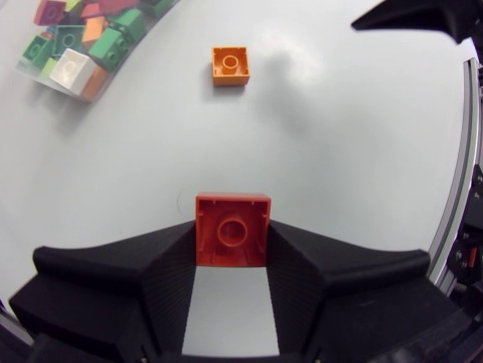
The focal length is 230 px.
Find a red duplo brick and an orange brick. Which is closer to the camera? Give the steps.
Red duplo brick: pixel (232, 231), depth ~ 10.0 cm
Orange brick: pixel (231, 67), depth ~ 18.6 cm
Compare the depths: 10.0 < 18.6
Closer to the camera: red duplo brick
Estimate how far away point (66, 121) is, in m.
0.189
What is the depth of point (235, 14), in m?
0.213
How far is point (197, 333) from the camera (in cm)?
18.3
